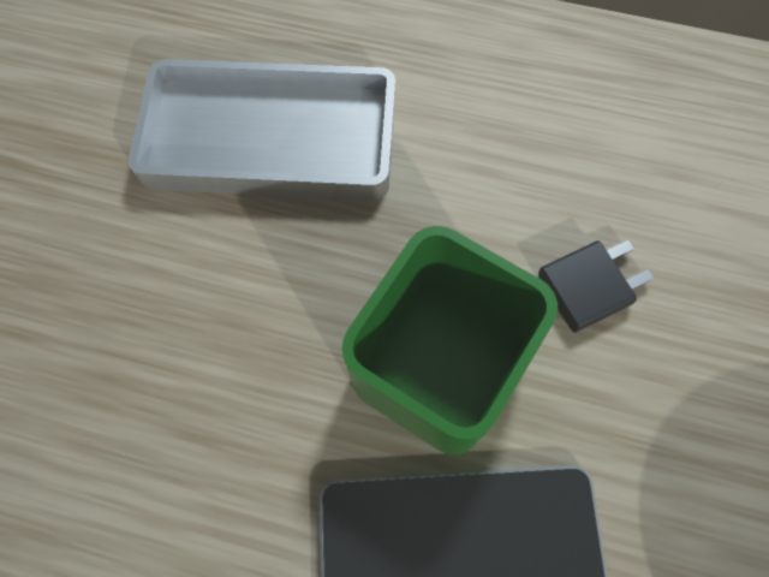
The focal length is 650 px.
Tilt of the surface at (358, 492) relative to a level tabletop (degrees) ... 0°
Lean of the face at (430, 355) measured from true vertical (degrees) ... 90°
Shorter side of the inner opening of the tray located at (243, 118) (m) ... 0.079 meters
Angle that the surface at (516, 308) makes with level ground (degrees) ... 90°
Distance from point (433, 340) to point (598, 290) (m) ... 0.104 meters
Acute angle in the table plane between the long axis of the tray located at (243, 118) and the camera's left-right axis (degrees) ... 4°
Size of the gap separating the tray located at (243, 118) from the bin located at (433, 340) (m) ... 0.062 meters
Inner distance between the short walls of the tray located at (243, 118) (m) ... 0.158 meters
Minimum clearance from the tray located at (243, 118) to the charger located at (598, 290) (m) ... 0.111 meters
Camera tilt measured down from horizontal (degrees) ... 70°
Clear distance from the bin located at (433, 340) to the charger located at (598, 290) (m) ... 0.025 meters
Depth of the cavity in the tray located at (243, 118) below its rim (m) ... 0.017 meters
